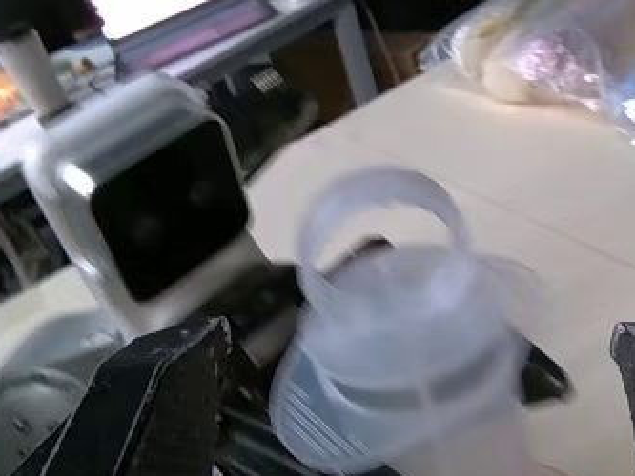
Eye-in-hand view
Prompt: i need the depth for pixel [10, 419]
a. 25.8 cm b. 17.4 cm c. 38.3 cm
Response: a

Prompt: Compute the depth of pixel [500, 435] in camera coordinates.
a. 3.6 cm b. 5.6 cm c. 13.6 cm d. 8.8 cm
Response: c

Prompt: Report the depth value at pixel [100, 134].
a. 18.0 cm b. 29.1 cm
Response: a

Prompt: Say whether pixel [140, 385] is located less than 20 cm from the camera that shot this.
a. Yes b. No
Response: a

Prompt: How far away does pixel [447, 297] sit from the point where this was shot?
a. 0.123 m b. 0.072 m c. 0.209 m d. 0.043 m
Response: a

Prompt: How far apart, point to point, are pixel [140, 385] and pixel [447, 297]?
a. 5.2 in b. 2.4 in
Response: b

